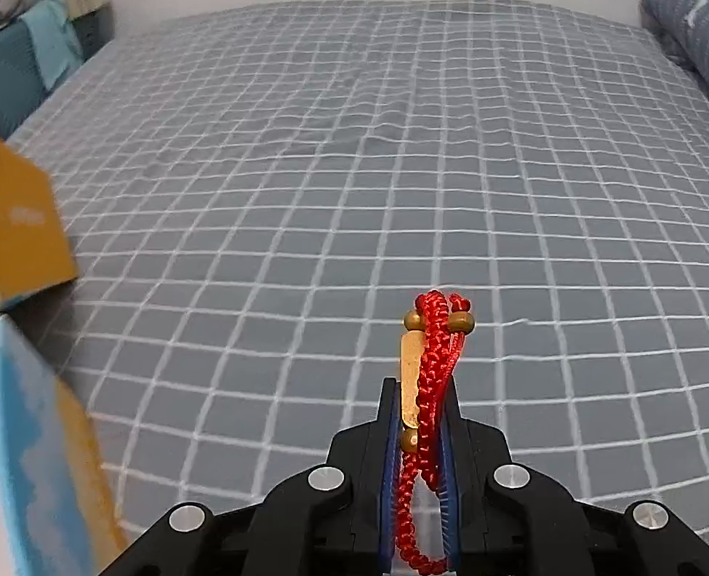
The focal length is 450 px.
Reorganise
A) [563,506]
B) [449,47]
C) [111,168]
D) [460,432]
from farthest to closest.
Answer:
[449,47]
[111,168]
[460,432]
[563,506]

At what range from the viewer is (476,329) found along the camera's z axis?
0.33m

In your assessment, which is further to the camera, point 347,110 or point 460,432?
point 347,110

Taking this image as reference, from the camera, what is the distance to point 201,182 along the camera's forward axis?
517mm

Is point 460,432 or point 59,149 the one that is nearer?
point 460,432

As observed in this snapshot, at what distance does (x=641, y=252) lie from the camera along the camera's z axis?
1.225ft

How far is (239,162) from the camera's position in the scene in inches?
21.32

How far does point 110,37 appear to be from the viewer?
1.03 metres

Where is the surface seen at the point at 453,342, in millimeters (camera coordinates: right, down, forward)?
(26, 15, 117)

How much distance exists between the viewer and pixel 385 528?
6.7cm

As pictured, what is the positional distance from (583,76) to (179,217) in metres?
0.71

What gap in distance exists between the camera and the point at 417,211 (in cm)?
44.0

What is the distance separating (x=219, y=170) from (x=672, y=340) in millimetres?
524

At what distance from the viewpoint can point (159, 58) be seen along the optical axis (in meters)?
0.83

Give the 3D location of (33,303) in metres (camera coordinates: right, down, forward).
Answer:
(-0.339, 0.016, 0.380)

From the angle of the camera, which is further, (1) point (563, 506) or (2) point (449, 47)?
(2) point (449, 47)

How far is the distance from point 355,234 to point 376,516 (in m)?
0.36

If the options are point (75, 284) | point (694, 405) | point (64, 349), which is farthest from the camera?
point (75, 284)

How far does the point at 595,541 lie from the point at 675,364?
0.988 ft

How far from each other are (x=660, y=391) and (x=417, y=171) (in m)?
0.35

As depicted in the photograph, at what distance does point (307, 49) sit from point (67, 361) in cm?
71.2

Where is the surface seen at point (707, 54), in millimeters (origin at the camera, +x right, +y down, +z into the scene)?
(662, -464, 573)

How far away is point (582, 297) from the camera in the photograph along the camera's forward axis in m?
0.34
